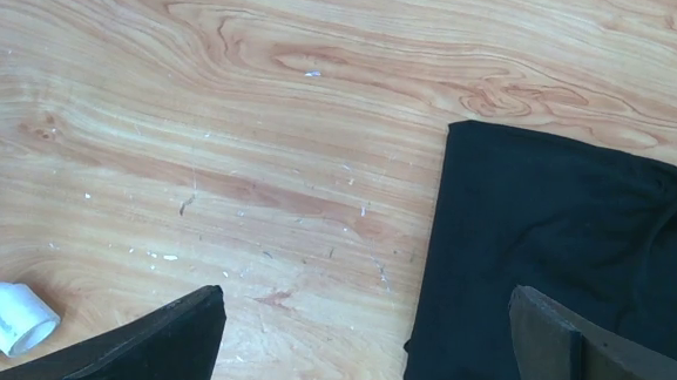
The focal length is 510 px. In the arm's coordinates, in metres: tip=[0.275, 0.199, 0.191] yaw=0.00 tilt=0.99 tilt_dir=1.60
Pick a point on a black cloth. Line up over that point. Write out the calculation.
Black cloth: at (670, 250)
Going straight down, the gripper lands at: (386, 299)
Error right in the image ≈ 0.164 m
Error up in the image ≈ 0.029 m
Image right, in the arm's axes = (cos(yaw), sin(yaw)) = (cos(0.00), sin(0.00)) = (1.000, 0.000)
Image up, in the arm's axes = (-sin(yaw), cos(yaw)) = (0.000, 1.000)
Move = error right × image right + error up × image up = 0.164 × (1.000, 0.000) + 0.029 × (0.000, 1.000) = (0.164, 0.029) m
New position = tip + move = (0.275, 0.199) + (0.164, 0.029) = (0.439, 0.228) m
Distance to move = √(0.164² + 0.029²) = 0.167 m
Lined up already (within 0.02 m)? 0.167 ≥ 0.02, so no
